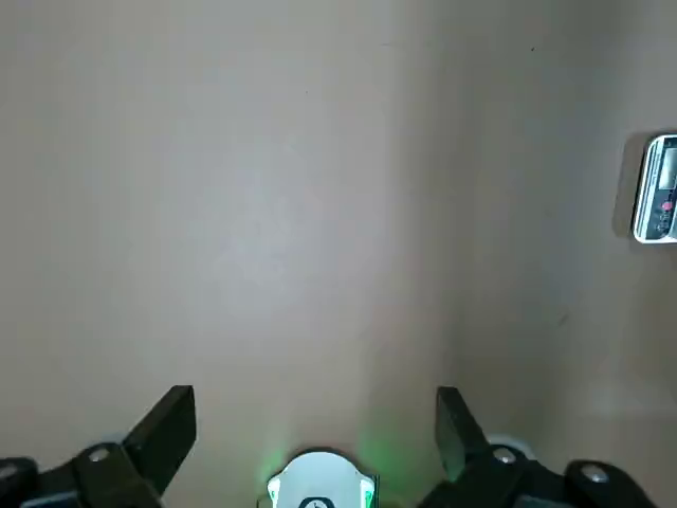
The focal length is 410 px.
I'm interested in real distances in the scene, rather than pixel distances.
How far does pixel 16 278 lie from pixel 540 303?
0.820 metres

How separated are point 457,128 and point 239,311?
0.423m

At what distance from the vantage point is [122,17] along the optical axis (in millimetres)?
532

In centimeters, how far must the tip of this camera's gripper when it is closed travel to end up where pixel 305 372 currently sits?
54.0

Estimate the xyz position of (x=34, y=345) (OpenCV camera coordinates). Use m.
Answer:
(-0.506, 0.142, 0.672)

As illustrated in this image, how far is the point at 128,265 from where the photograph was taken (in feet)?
2.066

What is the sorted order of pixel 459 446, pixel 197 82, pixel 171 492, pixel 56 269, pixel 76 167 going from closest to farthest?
pixel 459 446, pixel 197 82, pixel 76 167, pixel 56 269, pixel 171 492

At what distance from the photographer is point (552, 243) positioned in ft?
1.991

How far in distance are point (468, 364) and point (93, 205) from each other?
2.063 ft

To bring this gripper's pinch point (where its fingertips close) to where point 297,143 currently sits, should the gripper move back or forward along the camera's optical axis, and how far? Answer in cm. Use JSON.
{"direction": "forward", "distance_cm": 41.8}

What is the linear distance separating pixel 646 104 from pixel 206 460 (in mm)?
888

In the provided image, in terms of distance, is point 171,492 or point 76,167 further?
point 171,492

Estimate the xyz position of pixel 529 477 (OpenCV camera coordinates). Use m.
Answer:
(0.042, 0.048, 0.090)

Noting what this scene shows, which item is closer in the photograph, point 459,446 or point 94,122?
point 459,446

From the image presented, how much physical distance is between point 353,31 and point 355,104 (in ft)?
0.296

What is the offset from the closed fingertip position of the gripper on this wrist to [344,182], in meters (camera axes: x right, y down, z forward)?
(0.014, -0.161, 0.432)

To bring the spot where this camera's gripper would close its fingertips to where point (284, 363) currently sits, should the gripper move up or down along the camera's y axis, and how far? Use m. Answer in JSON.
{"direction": "down", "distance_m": 0.119}

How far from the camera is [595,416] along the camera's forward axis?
68.9 cm

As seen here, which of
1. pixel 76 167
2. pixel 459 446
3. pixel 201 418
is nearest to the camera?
pixel 459 446

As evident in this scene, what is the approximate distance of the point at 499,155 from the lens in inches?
22.56

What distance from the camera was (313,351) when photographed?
66.6 centimetres

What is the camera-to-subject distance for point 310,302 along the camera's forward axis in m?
0.641

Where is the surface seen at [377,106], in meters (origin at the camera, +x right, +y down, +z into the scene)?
(0.050, -0.209, 0.558)

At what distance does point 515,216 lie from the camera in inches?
23.49

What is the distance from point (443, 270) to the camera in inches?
24.48

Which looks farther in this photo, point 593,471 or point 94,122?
point 94,122

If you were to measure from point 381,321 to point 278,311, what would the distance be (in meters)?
0.162
